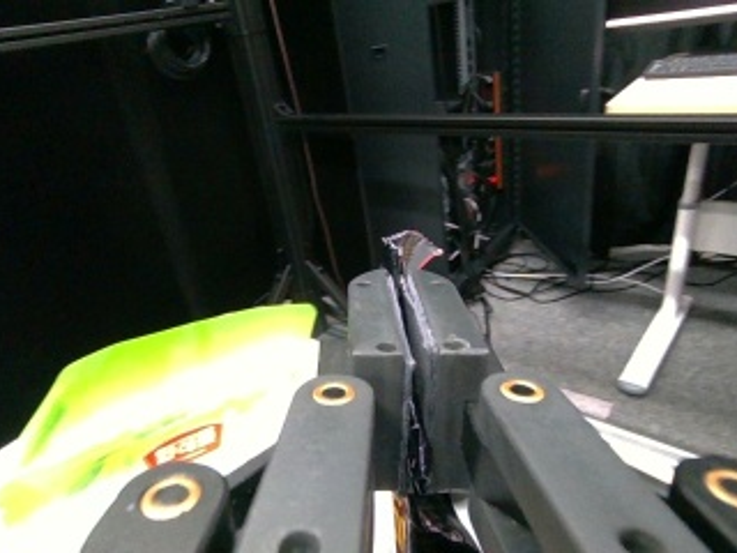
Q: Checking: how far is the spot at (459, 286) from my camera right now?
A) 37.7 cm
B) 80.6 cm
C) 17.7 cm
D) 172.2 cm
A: D) 172.2 cm
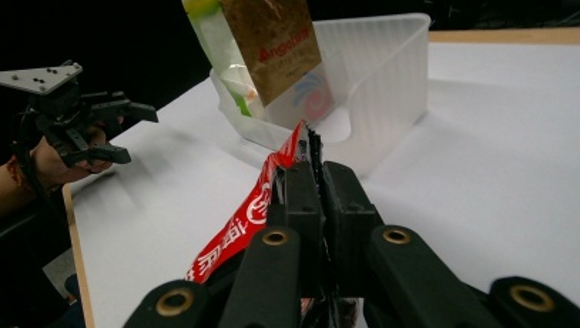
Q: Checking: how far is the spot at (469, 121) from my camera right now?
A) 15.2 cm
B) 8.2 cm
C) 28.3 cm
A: C) 28.3 cm
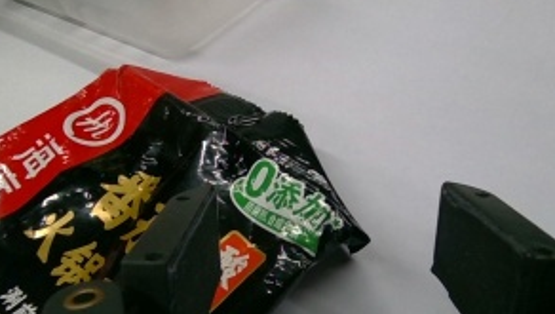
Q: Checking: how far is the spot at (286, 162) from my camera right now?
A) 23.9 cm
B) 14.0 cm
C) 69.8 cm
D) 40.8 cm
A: B) 14.0 cm
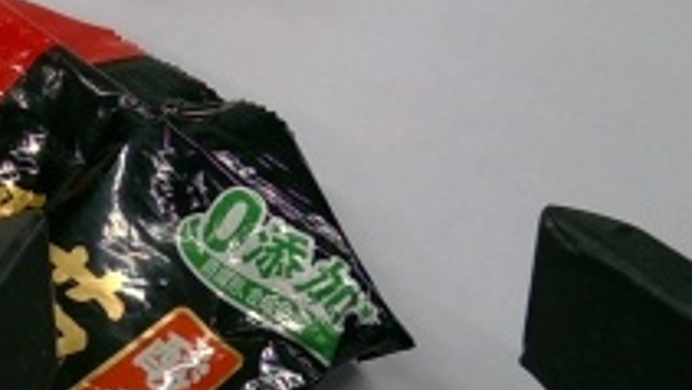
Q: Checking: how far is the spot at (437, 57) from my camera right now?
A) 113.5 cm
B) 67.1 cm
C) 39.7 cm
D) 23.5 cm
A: D) 23.5 cm
